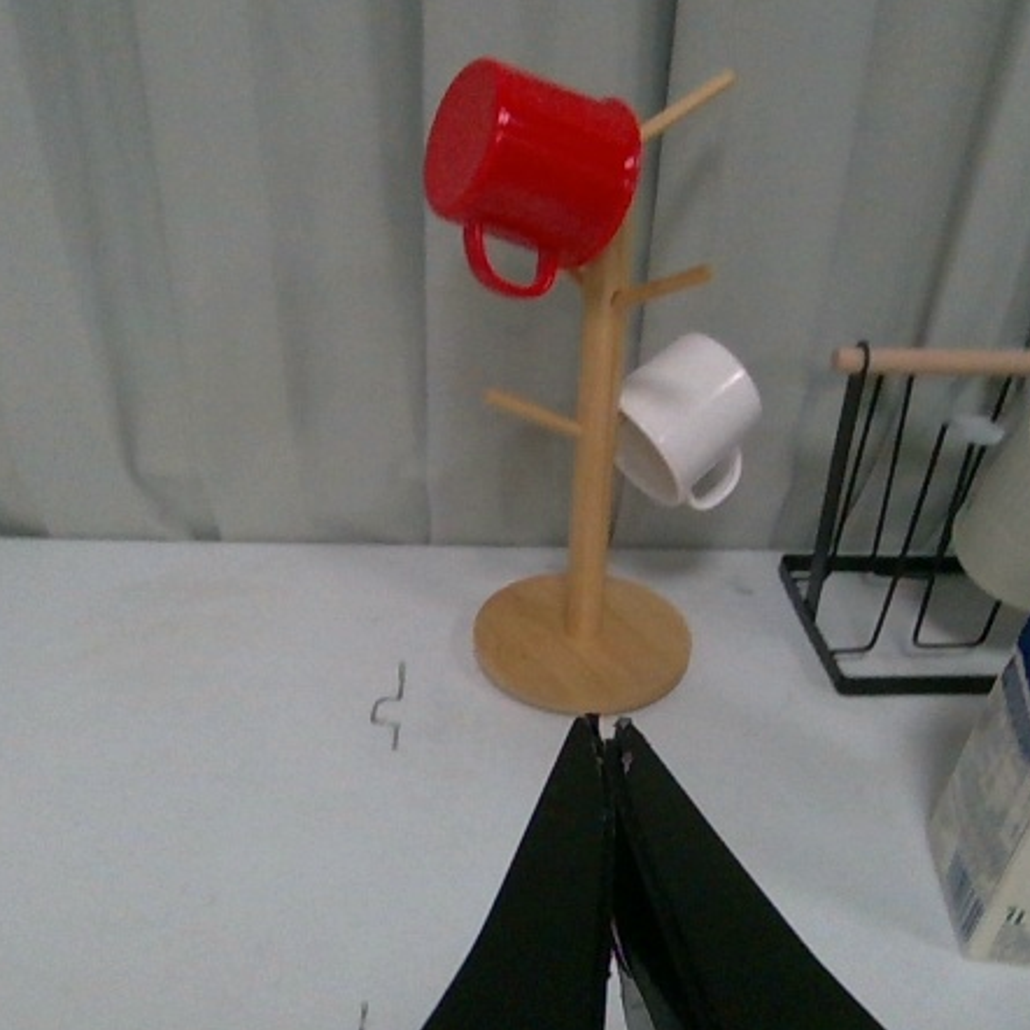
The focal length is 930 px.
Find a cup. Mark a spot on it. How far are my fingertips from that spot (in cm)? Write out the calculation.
Where the fingertips would meet: at (582, 725), depth: about 10.2 cm
Cup: at (530, 159), depth: about 36.8 cm
Forward = object depth - fingertip depth = 36.8 - 10.2 = 26.6 cm
Right of the fingertips: about 0.3 cm
Down from the fingertips: about -16.8 cm
Distance = sqrt(forward^2 + right^2 + down^2) = sqrt(26.6^2 + 0.3^2 + (-16.8)^2) = 31.5 cm
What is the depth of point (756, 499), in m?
0.62
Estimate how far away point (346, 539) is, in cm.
64.2
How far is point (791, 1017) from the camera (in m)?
0.06
